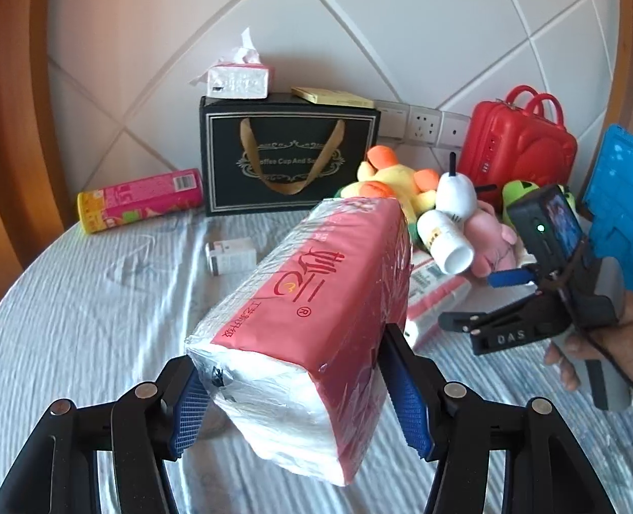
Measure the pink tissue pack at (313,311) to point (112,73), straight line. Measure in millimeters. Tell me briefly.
Taking depth into account, the pink tissue pack at (313,311) and point (112,73) are 581 mm apart.
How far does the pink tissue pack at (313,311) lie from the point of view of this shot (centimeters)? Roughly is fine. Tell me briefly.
Looking through the camera, the pink tissue pack at (313,311) is about 9 cm away.
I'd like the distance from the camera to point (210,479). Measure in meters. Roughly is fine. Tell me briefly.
The distance from the camera to point (210,479) is 0.19 m.
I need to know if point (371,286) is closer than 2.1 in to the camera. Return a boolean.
False
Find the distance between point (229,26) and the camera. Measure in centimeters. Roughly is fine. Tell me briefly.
Measured from the camera, point (229,26) is 41 cm away.
